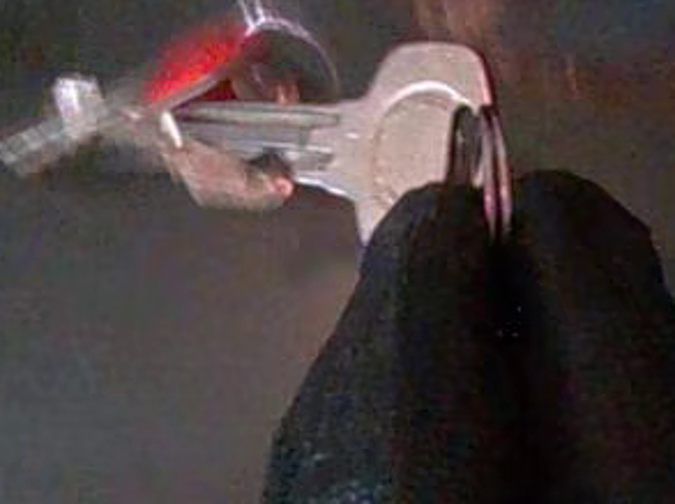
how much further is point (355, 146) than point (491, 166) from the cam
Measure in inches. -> 0.9 inches.
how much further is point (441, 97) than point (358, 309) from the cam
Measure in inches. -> 1.5 inches.
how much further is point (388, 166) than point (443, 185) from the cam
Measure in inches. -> 1.2 inches.
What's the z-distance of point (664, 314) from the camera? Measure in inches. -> 2.9 inches.
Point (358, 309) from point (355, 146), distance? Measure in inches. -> 1.9 inches.
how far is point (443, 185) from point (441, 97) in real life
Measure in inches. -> 1.0 inches.
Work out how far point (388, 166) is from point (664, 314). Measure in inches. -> 2.2 inches.
